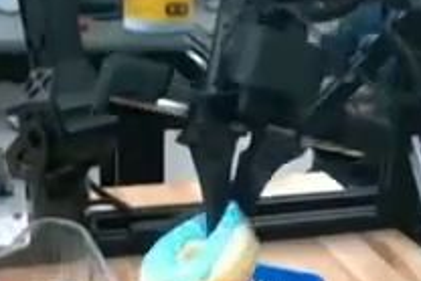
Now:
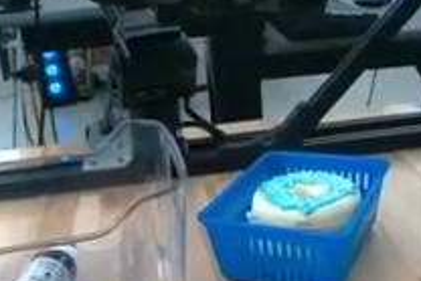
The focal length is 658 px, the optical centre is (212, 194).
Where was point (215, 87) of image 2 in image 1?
[116, 143]
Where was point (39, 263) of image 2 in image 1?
out of view
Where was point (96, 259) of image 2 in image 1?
out of view
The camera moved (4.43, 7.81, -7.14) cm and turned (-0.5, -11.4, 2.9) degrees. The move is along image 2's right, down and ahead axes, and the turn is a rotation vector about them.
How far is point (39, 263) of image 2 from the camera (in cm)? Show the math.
In image 1: out of view, so can't triangulate
Estimated depth ≈ 41.2 cm
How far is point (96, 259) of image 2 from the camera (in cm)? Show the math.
In image 1: out of view, so can't triangulate
Estimated depth ≈ 41.8 cm
